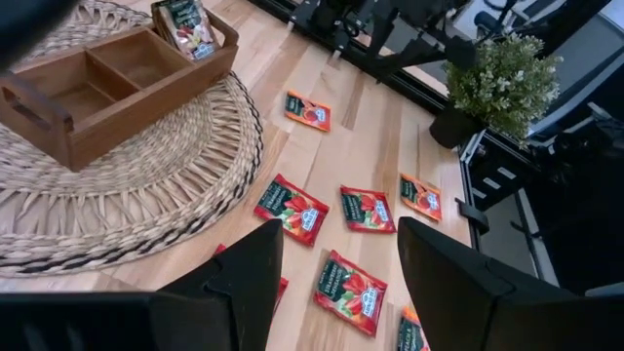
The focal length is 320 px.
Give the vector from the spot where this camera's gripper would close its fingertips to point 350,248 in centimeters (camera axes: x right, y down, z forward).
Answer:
(3.3, 6.3, 26.2)

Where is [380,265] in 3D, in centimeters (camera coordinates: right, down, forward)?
(8.0, 10.4, 37.6)

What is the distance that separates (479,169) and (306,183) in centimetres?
54.5

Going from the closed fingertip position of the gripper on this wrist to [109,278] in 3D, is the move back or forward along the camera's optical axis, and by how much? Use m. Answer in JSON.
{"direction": "forward", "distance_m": 0.135}

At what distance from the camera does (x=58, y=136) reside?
244 millimetres

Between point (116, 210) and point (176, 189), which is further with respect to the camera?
point (176, 189)

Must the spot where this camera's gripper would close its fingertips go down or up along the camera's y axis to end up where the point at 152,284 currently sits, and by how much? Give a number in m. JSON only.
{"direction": "down", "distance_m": 0.067}

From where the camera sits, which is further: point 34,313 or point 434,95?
point 434,95

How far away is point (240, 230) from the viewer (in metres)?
0.320

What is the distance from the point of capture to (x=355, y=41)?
67.2 centimetres

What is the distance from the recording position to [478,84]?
522 mm

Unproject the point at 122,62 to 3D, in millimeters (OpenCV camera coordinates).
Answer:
(-208, -126, 341)

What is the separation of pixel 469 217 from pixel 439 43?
0.916ft

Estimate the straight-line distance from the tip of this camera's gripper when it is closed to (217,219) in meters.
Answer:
0.231

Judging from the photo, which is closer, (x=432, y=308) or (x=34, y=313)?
(x=34, y=313)

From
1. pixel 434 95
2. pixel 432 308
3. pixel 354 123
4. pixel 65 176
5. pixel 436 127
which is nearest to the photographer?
pixel 432 308

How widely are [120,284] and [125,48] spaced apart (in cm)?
24.4

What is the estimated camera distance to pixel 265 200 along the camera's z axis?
35.2cm

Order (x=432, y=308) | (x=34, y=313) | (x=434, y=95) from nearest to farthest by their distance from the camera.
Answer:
(x=34, y=313), (x=432, y=308), (x=434, y=95)

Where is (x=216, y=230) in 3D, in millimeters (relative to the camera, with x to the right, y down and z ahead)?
(-94, 51, 309)

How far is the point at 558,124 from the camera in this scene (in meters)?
2.253

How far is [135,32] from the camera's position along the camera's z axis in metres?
0.335

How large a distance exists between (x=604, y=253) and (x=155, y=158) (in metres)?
2.507

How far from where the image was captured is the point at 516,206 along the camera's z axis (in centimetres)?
269.0

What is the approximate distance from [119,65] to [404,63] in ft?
1.677

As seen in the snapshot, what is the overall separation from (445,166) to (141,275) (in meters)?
0.517

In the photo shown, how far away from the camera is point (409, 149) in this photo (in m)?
0.561
